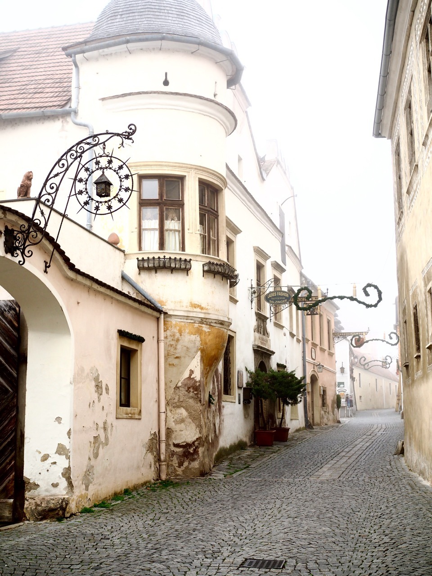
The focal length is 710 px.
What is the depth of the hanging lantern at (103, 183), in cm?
921.1
